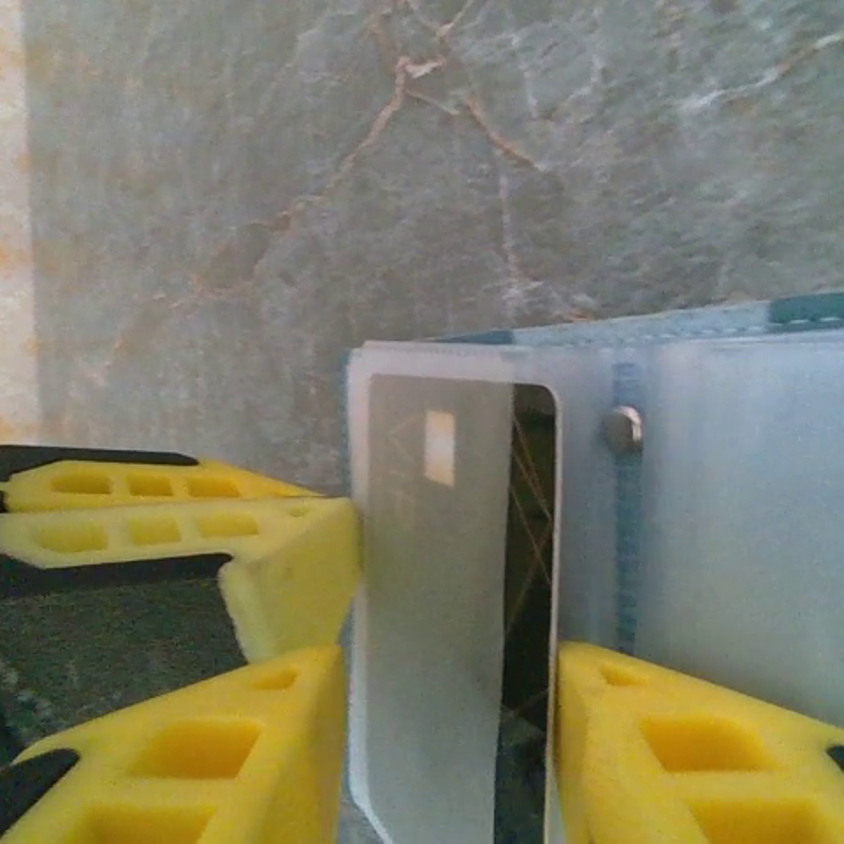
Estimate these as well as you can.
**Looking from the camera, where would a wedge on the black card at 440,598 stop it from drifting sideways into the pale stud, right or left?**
Right

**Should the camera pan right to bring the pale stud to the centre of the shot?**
Yes

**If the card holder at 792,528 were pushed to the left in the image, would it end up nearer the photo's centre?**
Yes

